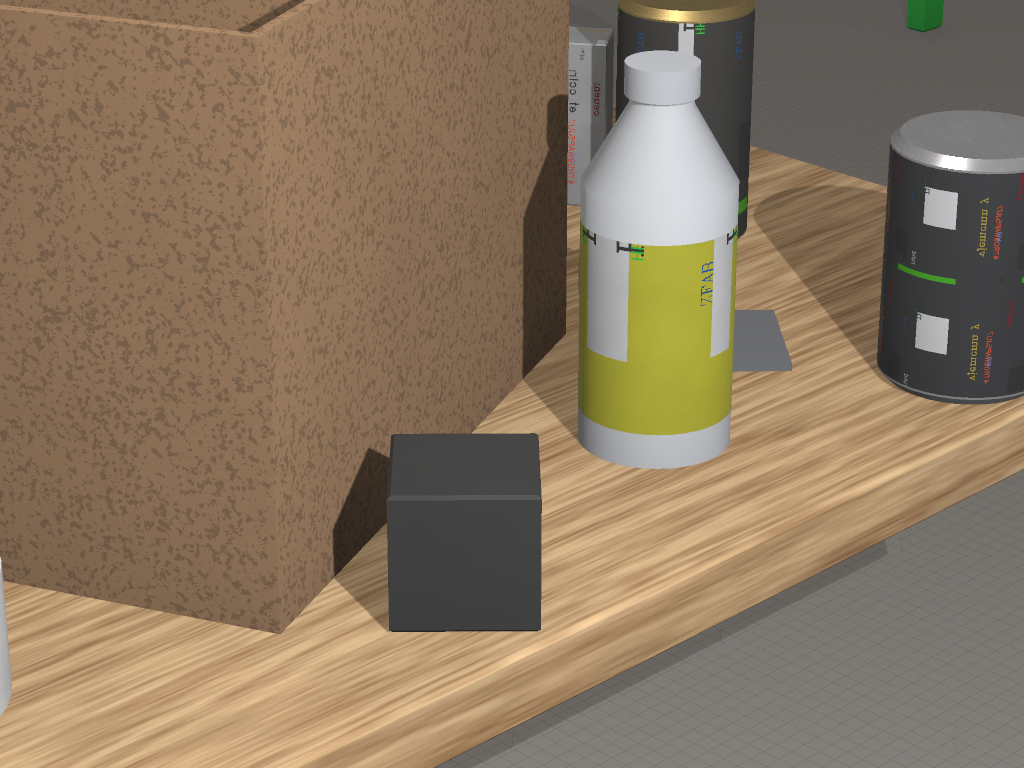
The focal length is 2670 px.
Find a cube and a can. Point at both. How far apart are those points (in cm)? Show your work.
Cube: at (464, 532), depth ≈ 93.6 cm
Can: at (955, 258), depth ≈ 110.8 cm
Offset in the image plane ≈ 22.6 cm
Depth offset = 110.8 - 93.6 = 17.2 cm
Straight-line distance = √(offset in the image plane² + depth offset²) = √(22.6² + 17.2²) = 28.4 cm
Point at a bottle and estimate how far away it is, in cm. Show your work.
Location: (657, 276)
Opposite edges: (655, 468), (661, 51)
Apparent span = √((661 - 655)² + (468 - 51)²) = 417 px
Real span ≈ 16.7 cm
Distance = focal length · real span / apparent span = 2670 · 16.7 / 417 = 106.9 cm
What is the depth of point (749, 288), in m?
1.26
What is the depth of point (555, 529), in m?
1.03
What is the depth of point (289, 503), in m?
0.94
